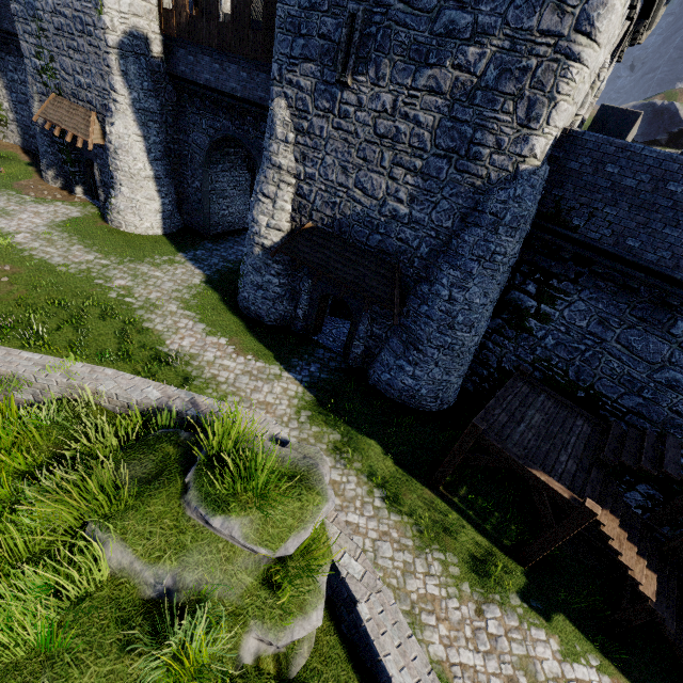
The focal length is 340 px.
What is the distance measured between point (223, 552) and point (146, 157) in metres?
22.2

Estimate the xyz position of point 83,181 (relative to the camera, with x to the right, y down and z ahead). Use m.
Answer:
(-17.65, -10.93, 23.39)

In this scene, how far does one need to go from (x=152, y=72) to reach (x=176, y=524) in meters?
23.0

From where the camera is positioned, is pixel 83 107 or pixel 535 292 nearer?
pixel 535 292

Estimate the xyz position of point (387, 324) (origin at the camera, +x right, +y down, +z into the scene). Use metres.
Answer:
(1.91, -0.68, 14.05)

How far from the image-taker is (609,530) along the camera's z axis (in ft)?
26.9

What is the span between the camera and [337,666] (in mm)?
4270

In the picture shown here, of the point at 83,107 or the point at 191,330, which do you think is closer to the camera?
the point at 191,330

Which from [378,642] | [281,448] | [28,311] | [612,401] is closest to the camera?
[378,642]

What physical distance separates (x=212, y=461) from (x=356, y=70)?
12.1 m

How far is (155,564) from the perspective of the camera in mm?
3902

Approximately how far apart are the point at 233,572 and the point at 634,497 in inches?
569

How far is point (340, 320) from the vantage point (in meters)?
18.5

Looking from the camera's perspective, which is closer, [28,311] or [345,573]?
[345,573]

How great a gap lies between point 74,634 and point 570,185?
1392 cm

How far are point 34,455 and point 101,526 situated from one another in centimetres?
186

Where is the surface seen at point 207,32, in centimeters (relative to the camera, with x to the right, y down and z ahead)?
(-627, -1446, 1598)

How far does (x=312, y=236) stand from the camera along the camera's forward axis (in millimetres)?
13875

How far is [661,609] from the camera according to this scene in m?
7.93

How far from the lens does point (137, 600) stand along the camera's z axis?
152 inches

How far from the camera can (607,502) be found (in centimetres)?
862

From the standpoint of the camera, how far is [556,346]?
1226 cm

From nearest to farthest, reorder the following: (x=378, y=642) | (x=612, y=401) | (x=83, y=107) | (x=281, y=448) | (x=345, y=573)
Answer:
1. (x=378, y=642)
2. (x=345, y=573)
3. (x=281, y=448)
4. (x=612, y=401)
5. (x=83, y=107)
